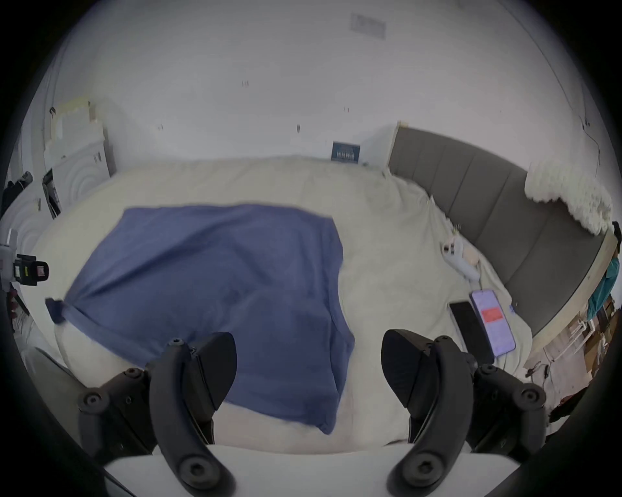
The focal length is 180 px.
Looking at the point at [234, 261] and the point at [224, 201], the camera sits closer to the point at [234, 261].
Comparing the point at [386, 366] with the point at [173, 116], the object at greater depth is the point at [173, 116].
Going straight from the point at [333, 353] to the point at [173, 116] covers 148.6 cm.
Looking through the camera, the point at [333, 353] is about 21.9 cm away.
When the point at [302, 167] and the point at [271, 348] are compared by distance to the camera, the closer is the point at [271, 348].
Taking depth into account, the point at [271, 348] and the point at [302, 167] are 78.5 cm apart.
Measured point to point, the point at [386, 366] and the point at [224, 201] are 54.4 cm apart.
